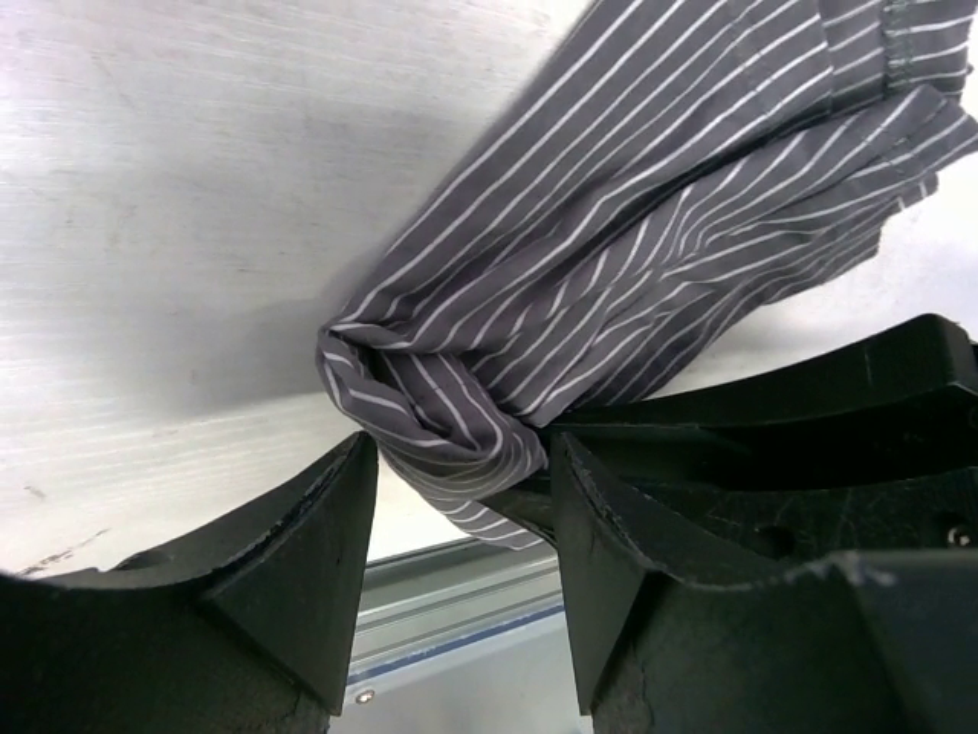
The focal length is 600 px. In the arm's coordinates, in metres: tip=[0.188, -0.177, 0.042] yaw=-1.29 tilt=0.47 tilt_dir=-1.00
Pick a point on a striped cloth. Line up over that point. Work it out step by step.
Striped cloth: pixel (708, 156)
Spot straight below the gripper: (465, 443)
Error right in the image ≈ 0.076 m
Error up in the image ≈ 0.052 m
Image right, in the arm's axes = (cos(yaw), sin(yaw)) = (cos(-1.29), sin(-1.29)) = (0.277, -0.961)
Image up, in the arm's axes = (-sin(yaw), cos(yaw)) = (0.961, 0.277)
Move = error right * image right + error up * image up = 0.076 * (0.277, -0.961) + 0.052 * (0.961, 0.277) = (0.071, -0.059) m
New position = tip + move = (0.188, -0.177) + (0.071, -0.059) = (0.259, -0.236) m
Length of the move = sqrt(0.071^2 + (-0.059)^2) = 0.092 m
Lined up already (within 0.02 m)? 0.092 >= 0.02, so no
